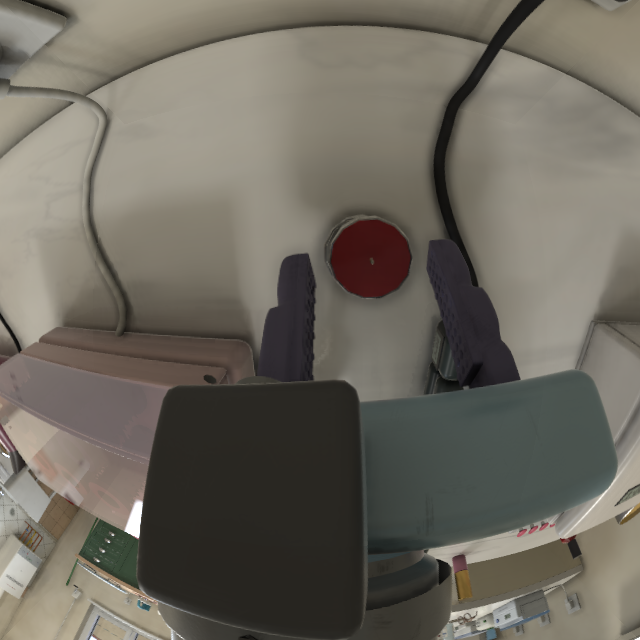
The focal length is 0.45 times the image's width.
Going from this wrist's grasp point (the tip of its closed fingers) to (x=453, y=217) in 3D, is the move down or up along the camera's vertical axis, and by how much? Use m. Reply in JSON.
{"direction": "up", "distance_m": 0.031}

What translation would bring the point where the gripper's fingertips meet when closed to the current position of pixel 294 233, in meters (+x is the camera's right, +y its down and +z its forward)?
(-0.011, -0.025, 0.033)

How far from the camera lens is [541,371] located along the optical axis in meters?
0.166

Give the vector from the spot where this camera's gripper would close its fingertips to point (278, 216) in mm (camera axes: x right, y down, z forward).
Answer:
(-20, -34, 30)

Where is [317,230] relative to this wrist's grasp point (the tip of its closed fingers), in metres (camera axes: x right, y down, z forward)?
(0.001, -0.026, 0.031)

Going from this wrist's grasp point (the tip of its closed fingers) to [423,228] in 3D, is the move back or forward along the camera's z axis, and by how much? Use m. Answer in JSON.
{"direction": "forward", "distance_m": 0.025}

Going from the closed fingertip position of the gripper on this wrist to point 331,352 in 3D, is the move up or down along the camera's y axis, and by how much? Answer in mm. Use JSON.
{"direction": "down", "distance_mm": 42}

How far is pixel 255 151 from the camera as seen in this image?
0.134 meters

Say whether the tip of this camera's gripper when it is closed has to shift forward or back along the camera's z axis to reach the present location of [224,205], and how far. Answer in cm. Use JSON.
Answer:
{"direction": "forward", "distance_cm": 3.0}

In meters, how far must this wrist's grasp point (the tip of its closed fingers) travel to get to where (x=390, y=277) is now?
0.035

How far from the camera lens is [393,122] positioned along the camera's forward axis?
121 millimetres

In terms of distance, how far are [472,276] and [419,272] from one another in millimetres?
30

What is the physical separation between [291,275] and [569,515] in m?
0.261

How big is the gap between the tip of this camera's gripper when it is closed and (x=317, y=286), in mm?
44

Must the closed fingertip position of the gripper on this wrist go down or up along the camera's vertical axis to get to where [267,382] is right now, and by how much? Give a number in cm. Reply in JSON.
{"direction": "down", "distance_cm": 3.1}

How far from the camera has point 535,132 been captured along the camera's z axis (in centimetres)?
10.9

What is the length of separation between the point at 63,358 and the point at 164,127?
16.7 cm

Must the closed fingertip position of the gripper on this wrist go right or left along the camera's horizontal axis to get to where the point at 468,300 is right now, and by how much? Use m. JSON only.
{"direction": "right", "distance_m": 0.049}

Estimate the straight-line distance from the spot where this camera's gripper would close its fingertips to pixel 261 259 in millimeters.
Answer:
52

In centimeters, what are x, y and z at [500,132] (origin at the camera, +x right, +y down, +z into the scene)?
(10.0, -10.3, 11.4)
